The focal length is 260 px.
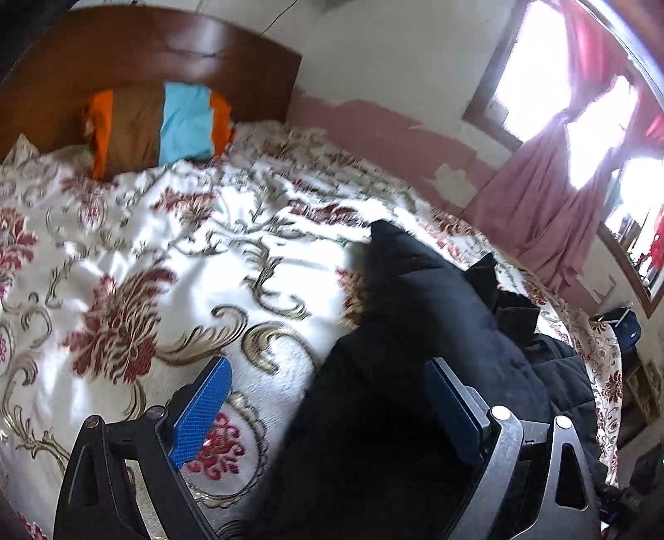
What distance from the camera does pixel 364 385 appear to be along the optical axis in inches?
6.14

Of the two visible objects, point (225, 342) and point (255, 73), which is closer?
point (225, 342)

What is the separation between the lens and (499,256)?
820 millimetres

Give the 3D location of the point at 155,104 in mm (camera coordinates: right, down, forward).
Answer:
(-453, -482, 423)

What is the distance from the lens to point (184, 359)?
137 millimetres

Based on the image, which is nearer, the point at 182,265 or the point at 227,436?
the point at 227,436

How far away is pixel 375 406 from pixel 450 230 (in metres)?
0.814

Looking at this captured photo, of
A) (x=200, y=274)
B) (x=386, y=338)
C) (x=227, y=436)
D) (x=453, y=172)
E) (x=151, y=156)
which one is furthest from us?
(x=453, y=172)

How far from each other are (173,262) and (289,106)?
1.392 m

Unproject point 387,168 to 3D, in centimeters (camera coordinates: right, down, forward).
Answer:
(29.9, -60.3, 115.9)

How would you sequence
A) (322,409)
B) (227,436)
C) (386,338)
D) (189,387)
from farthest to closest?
(386,338) → (322,409) → (227,436) → (189,387)

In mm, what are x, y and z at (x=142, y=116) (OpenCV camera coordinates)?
(-462, -427, 400)

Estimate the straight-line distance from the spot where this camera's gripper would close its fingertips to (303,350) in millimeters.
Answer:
37

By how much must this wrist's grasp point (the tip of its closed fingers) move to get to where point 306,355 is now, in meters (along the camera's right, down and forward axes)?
(-0.014, 0.009, 0.033)

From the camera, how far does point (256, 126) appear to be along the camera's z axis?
91.1 cm

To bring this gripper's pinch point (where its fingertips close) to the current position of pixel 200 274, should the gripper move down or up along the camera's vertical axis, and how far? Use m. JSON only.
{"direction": "up", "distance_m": 0.048}

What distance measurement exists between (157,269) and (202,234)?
0.142m

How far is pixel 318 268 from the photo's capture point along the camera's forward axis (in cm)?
24.0

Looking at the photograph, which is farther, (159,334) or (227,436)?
(159,334)

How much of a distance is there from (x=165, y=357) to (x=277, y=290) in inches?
3.87

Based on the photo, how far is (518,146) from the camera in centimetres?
81.2

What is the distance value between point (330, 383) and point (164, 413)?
109 mm

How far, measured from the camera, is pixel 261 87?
0.862m

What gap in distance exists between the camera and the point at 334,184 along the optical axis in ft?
2.574

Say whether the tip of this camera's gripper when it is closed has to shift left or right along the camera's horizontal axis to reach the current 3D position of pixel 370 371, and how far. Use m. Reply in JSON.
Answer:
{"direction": "right", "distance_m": 0.028}

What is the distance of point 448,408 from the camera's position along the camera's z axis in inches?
3.20

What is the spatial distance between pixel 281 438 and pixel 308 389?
3.6 cm
